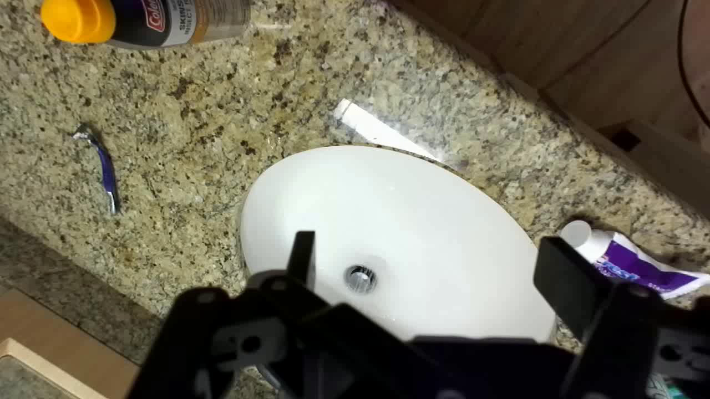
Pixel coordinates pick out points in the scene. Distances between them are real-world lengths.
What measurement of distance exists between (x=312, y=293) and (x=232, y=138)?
1.306 ft

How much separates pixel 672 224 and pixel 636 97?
972 mm

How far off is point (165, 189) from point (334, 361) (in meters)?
0.504

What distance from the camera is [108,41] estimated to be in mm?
272

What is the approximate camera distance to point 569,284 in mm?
137

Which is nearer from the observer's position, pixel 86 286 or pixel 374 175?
pixel 374 175

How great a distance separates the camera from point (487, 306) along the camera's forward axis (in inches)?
19.23

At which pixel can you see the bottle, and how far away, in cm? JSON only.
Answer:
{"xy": [167, 21], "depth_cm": 30.2}

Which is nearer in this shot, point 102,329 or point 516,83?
point 516,83

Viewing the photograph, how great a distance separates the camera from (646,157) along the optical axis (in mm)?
1009

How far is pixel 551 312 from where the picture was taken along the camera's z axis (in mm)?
471

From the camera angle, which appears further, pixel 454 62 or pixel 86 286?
pixel 86 286

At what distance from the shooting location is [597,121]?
1225 millimetres

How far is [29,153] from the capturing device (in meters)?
0.555

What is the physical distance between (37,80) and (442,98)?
487 millimetres

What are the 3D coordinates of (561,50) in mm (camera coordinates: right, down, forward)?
(589, -433, 1163)

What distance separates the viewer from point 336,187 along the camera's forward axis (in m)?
0.472

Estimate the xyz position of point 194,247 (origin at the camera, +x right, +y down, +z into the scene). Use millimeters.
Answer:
(-219, 64, 559)
